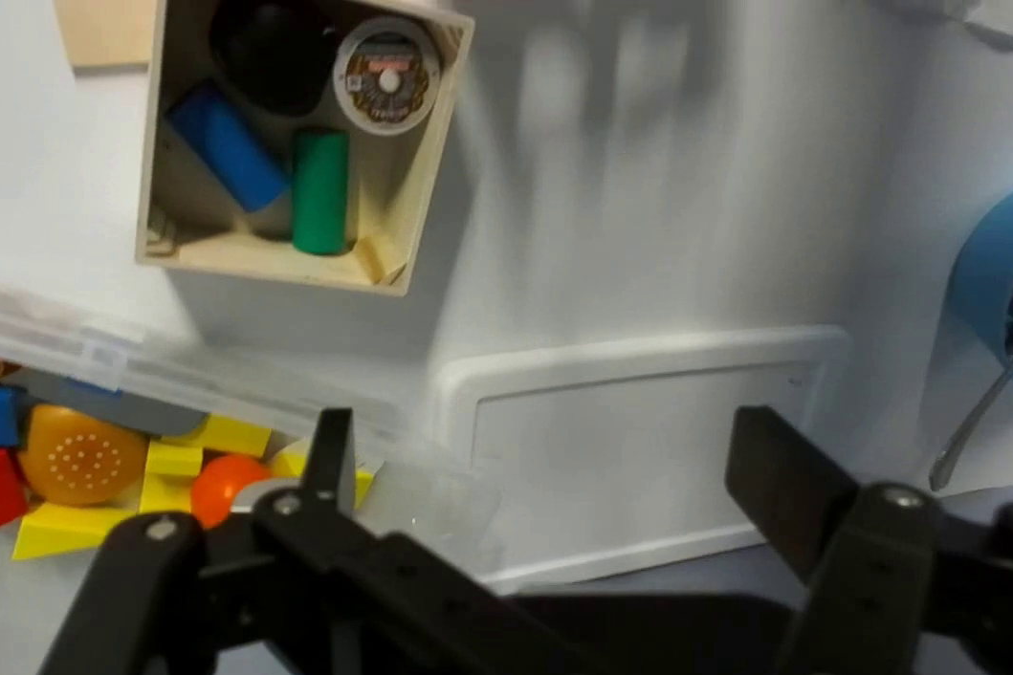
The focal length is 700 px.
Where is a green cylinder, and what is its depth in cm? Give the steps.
Position in the image: (319, 144)
Edges: (317, 254), (321, 129)
Size in pixels = sqrt((321 - 317)^2 + (254 - 129)^2) = 125 px
Actual size: about 6.4 cm
Distance = focal length * actual size / size in pixels = 700 * 6.4 / 125 = 35.8 cm
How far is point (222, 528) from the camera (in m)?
0.12
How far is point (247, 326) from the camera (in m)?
0.41
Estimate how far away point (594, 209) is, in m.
0.44
